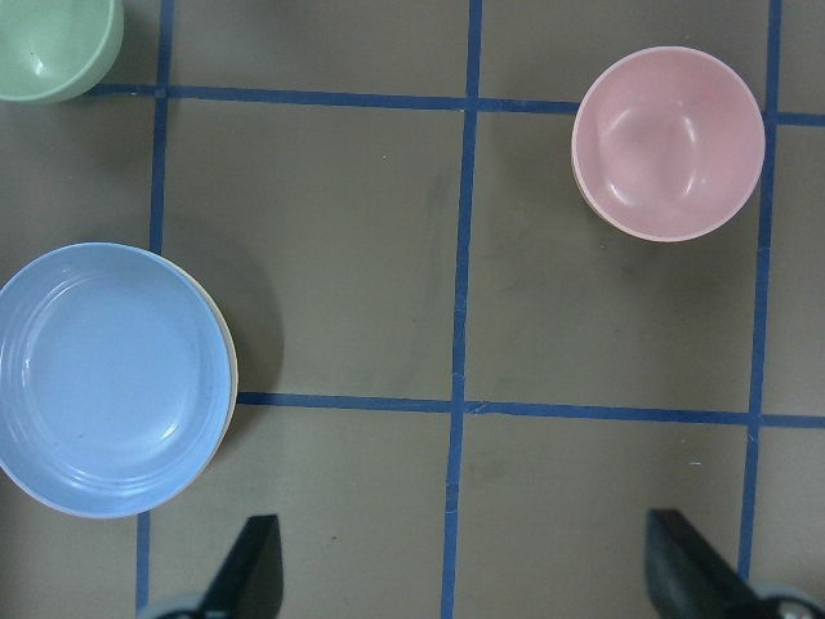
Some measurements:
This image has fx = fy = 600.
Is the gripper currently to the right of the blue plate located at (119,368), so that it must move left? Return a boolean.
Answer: true
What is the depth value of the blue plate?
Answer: Its depth is about 470 mm.
